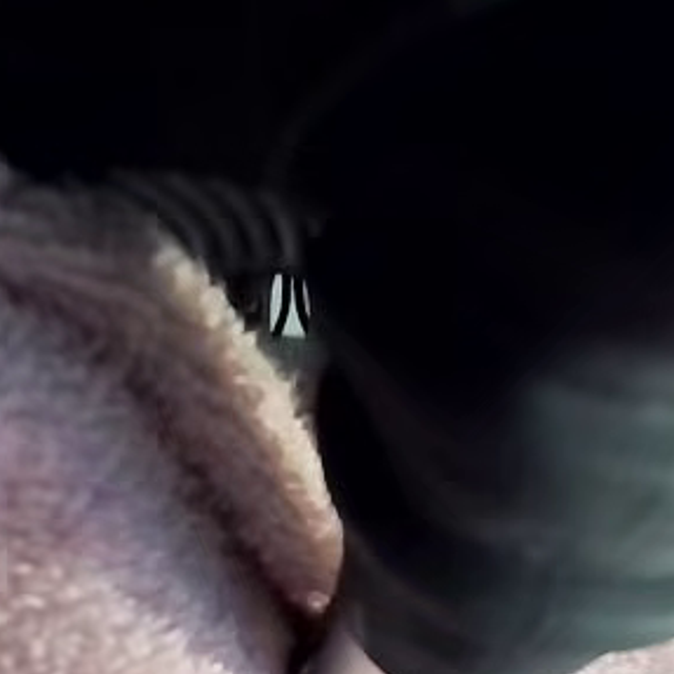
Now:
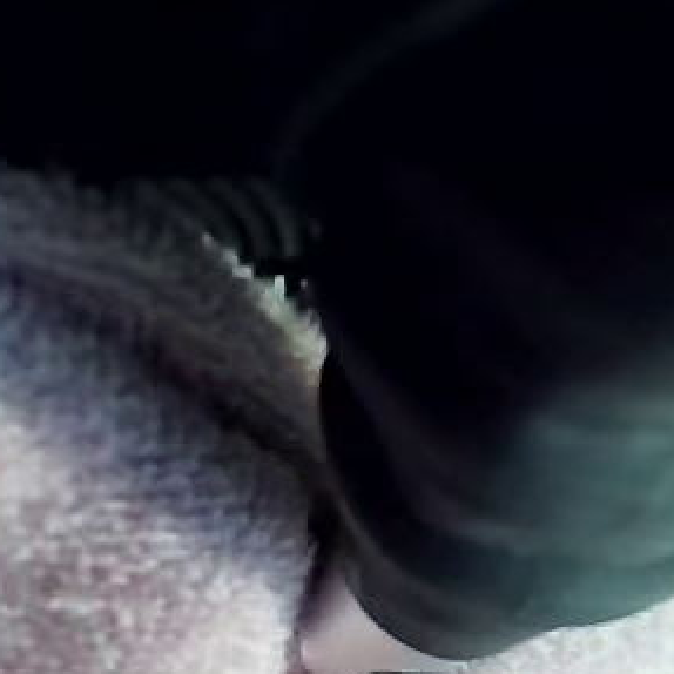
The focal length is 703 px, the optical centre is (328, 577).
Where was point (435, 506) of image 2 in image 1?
on the gripper
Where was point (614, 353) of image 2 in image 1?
on the gripper
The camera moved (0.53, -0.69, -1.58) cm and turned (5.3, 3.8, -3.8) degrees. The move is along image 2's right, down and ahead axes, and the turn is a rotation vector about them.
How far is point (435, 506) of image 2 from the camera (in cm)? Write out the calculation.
In image 1: it moves with the camera, so can't triangulate
Estimated depth ≈ 7.0 cm
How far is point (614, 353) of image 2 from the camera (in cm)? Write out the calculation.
In image 1: it moves with the camera, so can't triangulate
Estimated depth ≈ 5.1 cm
